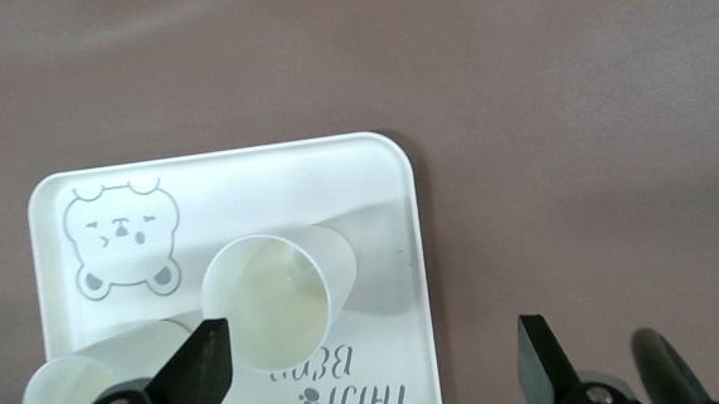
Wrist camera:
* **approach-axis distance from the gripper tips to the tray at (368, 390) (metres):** 0.160
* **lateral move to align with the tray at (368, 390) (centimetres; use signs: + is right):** -1.4
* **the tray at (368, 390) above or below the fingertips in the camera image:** below
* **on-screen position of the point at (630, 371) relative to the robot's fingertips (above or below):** below
